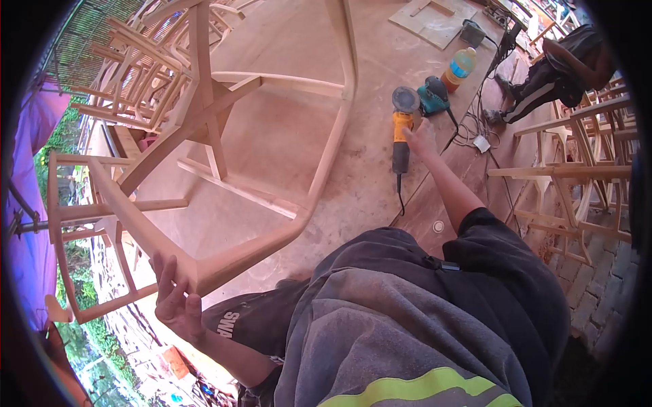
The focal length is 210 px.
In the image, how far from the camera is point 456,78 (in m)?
0.530

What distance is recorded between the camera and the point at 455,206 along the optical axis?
39.8 cm

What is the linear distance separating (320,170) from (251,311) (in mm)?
478

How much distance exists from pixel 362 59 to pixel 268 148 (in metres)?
0.527

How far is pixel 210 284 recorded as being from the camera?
24.0 centimetres

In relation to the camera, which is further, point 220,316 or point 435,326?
point 220,316

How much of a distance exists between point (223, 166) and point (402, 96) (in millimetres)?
670

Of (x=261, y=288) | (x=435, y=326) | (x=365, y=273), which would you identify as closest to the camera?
(x=435, y=326)

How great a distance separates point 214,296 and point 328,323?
0.906m

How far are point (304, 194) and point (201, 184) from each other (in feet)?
1.601

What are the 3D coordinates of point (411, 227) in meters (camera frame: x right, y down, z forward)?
(0.604, 0.196, 1.414)

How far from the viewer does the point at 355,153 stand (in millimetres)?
709

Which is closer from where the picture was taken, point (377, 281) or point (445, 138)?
point (377, 281)

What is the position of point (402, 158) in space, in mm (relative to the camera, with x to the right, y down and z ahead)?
(247, -139, 647)

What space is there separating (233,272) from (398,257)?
28.1 centimetres

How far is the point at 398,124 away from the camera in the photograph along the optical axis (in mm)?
621

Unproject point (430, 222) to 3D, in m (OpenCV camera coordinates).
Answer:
(0.741, 0.160, 1.359)

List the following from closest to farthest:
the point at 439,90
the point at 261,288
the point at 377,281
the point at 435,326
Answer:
the point at 435,326 < the point at 377,281 < the point at 439,90 < the point at 261,288

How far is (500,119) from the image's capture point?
1.163 metres

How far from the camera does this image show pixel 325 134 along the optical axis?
0.746 meters

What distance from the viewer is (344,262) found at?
0.397 metres

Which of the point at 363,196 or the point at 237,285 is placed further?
the point at 237,285

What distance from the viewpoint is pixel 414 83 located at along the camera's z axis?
658 mm
